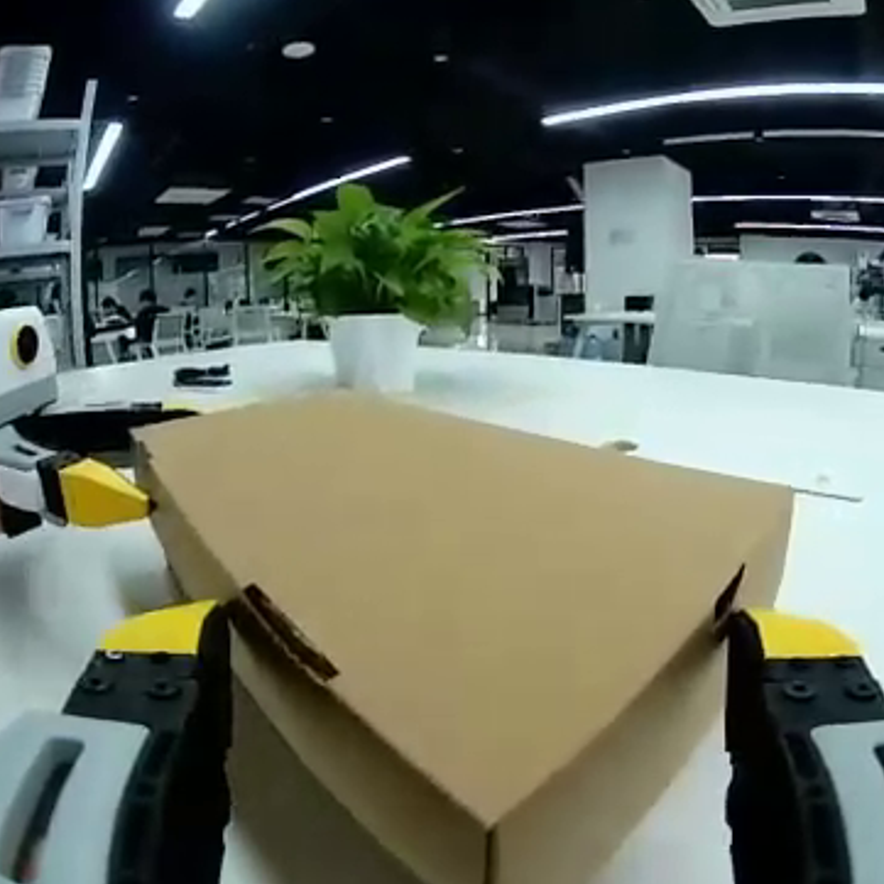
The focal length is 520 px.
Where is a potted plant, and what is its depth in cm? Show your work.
Pixel: (373, 265)
Endpoints: (324, 315), (468, 231)
Size in the image = √((468 - 324)² + (315 - 231)²) = 167 px
Real size ≈ 26.4 cm
Distance = focal length · real size / size in the image = 520 · 26.4 / 167 = 82.2 cm
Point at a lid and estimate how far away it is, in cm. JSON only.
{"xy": [486, 584], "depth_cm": 11.4}
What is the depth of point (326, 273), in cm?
72.7
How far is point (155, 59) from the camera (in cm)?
246.3
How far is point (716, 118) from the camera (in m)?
3.710
